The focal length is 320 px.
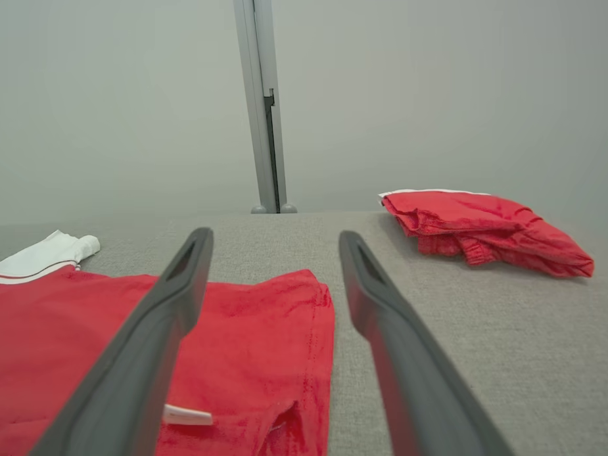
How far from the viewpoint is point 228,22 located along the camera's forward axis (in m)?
0.59

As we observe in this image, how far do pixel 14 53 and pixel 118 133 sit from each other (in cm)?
27.4

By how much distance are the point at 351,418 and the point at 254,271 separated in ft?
0.54

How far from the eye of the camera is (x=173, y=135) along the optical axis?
0.70 metres

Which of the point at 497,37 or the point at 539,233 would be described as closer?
the point at 539,233

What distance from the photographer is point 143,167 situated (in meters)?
0.74

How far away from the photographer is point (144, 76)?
25.19 inches

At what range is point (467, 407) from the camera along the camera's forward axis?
0.06 metres

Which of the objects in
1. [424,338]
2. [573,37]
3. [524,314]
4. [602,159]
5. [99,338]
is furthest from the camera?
[602,159]

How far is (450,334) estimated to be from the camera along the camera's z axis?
252 millimetres

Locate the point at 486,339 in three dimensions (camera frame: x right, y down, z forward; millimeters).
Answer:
(134, 82, 247)

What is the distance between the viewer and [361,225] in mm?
420

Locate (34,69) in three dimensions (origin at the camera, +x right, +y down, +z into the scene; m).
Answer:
(-0.596, -0.350, 0.643)

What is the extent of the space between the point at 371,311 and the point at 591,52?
78.2 cm

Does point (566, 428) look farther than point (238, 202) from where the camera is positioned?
No

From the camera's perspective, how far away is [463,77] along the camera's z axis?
0.62 metres

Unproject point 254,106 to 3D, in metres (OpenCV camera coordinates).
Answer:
(-0.106, -0.256, 0.663)

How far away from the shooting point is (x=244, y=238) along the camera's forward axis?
15.47 inches

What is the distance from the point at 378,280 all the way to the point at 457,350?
191 millimetres

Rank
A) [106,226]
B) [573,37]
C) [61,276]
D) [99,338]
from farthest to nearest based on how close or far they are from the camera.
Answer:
[573,37]
[106,226]
[61,276]
[99,338]

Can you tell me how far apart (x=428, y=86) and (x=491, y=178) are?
0.802ft

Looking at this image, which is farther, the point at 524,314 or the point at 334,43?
the point at 334,43

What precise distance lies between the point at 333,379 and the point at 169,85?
26.00 inches
